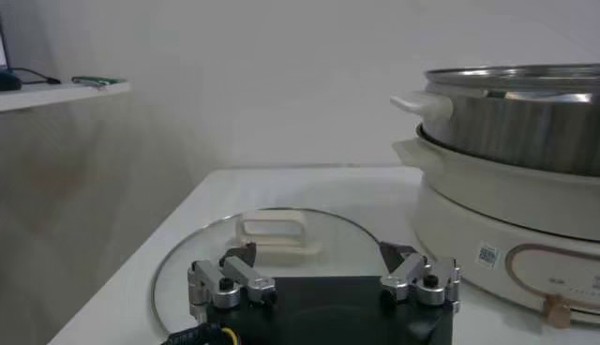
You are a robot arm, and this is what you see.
Could you work out the distance between the shiny steamer at column 525, row 122 and point column 61, row 191? Answer in a sentence.
=> A straight line from the shiny steamer at column 525, row 122 to point column 61, row 191 would be 98.1cm long.
Compute the depth of the shiny steamer at column 525, row 122 in camera coordinates. Answer in a sentence.
=> From where the picture was taken, the shiny steamer at column 525, row 122 is about 24.7cm away.
What distance separates point column 61, row 191 from the camera? Answer in a sentence.
=> As far as I can tell, point column 61, row 191 is 79.4cm from the camera.
Tell me the distance from the viewpoint to point column 547, row 263. Answer in a sentence.
=> The estimated depth of point column 547, row 263 from the camera is 26.6cm.
How far are point column 151, row 310 and point column 22, row 252 from each other? Answer in a sentence.
=> The 3D distance between point column 151, row 310 and point column 22, row 252 comes to 84.8cm.
